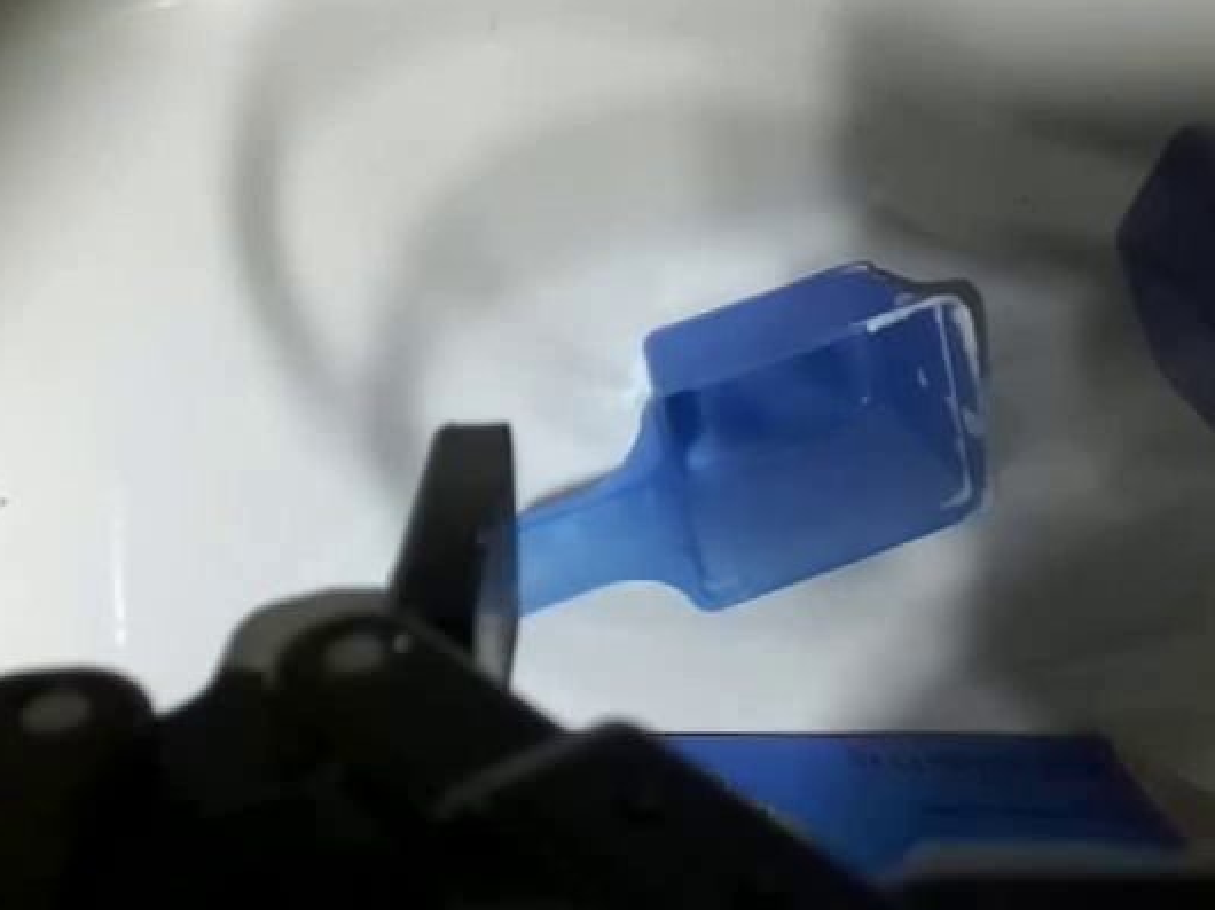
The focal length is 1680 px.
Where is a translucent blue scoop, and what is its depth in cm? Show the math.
Position in the image: (803, 459)
Opposite edges: (699, 315), (792, 583)
Apparent size = sqrt((792 - 699)^2 + (583 - 315)^2) = 284 px
Physical size ≈ 6.6 cm
Depth = focal length * physical size / apparent size = 1680 * 6.6 / 284 = 39.0 cm
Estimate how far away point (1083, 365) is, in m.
0.446
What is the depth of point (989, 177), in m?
0.413
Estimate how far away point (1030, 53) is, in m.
0.402
